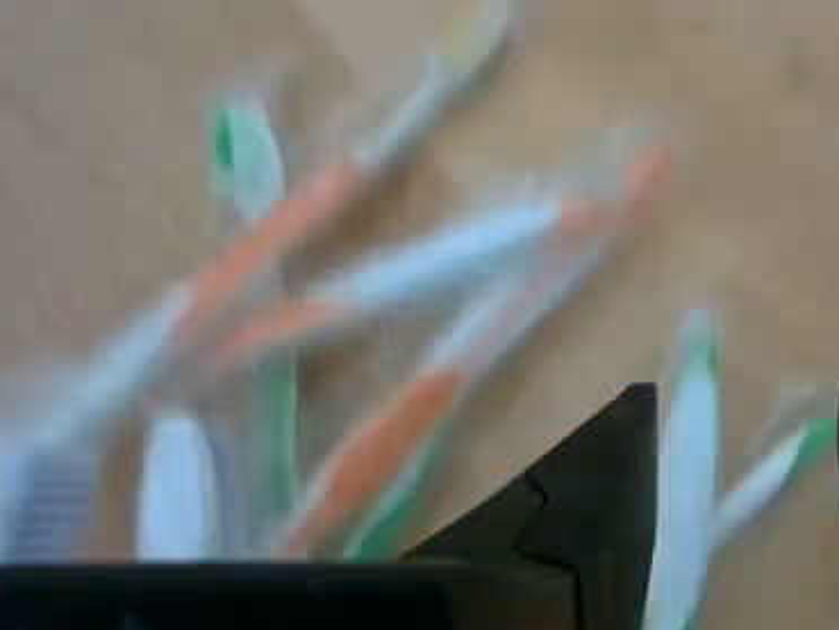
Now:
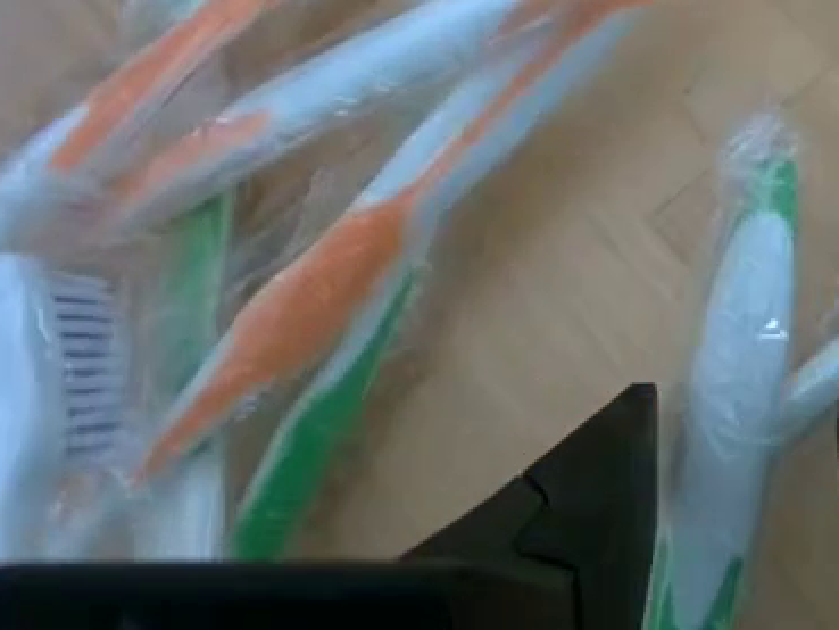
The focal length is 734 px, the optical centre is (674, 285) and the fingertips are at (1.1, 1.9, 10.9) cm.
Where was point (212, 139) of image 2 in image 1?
[299, 316]
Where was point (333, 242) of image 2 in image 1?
[406, 399]
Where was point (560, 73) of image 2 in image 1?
[566, 275]
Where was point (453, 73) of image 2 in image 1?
[496, 277]
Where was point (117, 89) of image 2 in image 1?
[217, 271]
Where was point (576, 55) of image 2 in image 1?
[578, 262]
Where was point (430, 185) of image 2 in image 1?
[477, 355]
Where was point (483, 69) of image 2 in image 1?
[517, 274]
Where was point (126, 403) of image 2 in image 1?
[237, 517]
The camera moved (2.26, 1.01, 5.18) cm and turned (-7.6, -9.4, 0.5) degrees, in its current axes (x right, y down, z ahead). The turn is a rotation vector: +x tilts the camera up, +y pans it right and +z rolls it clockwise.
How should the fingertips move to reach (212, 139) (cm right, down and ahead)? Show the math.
In image 1: (299, 316)
Lens distortion: small
Without the rotation = (299, 316) rotated by (7.6, 9.4, -0.5) degrees = (439, 222)
Disparity in x = 439 − 212 = 227 px
Pixels from centre = 439 − 674 = -235 px
Depth = (focal length × move right − pixels from centre × move ahead) / disparity = (734 × 2.26 − (-235) × 5.18) / 227 = (1658.84 − (-1217.3)) / 227 = 2876.14 / 227 = 12.7 cm
Right of the camera = (x − centre x) × depth / focal length = (212 − 674) × 12.7 / 734 = -8.0 cm
Down from the camera = (y − centre y) × depth / focal length = (139 − 285) × 12.7 / 734 = -2.5 cm
From the fingertips = (right, down, depth) − fingertips = (-8.0, -2.5, 12.7) − (1.1, 1.9, 10.9) = (-9.1, -4.4, 1.8) cm
Is that point where the fingertips would close? no
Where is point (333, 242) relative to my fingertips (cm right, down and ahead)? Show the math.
In image 1: (406, 399)
Lens distortion: small
Without the rotation = (406, 399) rotated by (7.6, 9.4, -0.5) degrees = (539, 299)
Disparity in x = 539 − 333 = 206 px
Pixels from centre = 539 − 674 = -135 px
Depth = (focal length × move right − pixels from centre × move ahead) / disparity = (734 × 2.26 − (-135) × 5.18) / 206 = (1658.84 − (-699.3)) / 206 = 2358.14 / 206 = 11.4 cm
Right of the camera = (x − centre x) × depth / focal length = (333 − 674) × 11.4 / 734 = -5.3 cm
Down from the camera = (y − centre y) × depth / focal length = (242 − 285) × 11.4 / 734 = -0.7 cm
From the fingertips = (right, down, depth) − fingertips = (-5.3, -0.7, 11.4) − (1.1, 1.9, 10.9) = (-6.4, -2.6, 0.5) cm
Is that point where the fingertips would close? no
